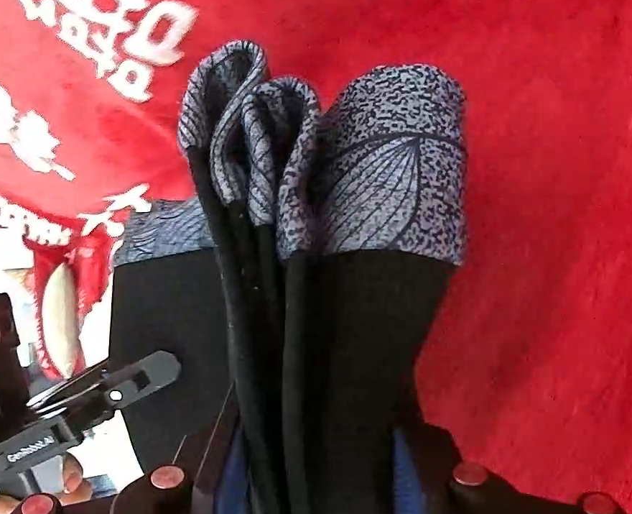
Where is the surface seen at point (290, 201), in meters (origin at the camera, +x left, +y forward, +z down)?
(0.006, 0.107, -0.013)

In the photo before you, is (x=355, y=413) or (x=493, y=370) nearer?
(x=355, y=413)

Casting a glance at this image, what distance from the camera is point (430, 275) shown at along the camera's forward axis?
0.347 feet

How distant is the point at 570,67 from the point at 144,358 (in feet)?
0.732

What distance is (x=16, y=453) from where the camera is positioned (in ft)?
0.614

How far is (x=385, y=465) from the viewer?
4.04 inches

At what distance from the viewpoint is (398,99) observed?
109 millimetres

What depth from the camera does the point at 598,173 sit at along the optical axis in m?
0.150

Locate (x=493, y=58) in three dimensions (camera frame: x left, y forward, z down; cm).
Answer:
(-8.5, 18.7, -9.6)

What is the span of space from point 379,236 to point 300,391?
0.138 feet

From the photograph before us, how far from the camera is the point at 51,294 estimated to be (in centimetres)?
132.7

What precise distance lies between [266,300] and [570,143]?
0.141 meters

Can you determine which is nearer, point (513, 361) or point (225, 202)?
point (225, 202)

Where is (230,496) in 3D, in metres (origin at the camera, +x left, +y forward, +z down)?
(0.018, 0.084, 0.051)

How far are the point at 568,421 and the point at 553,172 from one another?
0.339ft

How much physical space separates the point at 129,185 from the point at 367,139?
579 mm

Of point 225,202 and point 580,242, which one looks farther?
point 580,242

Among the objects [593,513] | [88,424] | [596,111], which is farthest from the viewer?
[88,424]

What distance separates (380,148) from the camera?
0.110 meters

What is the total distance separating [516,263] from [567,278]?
0.082 ft

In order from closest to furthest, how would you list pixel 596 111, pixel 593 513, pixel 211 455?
pixel 593 513 → pixel 211 455 → pixel 596 111

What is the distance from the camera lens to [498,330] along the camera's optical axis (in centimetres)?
18.3

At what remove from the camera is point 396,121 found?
109 mm
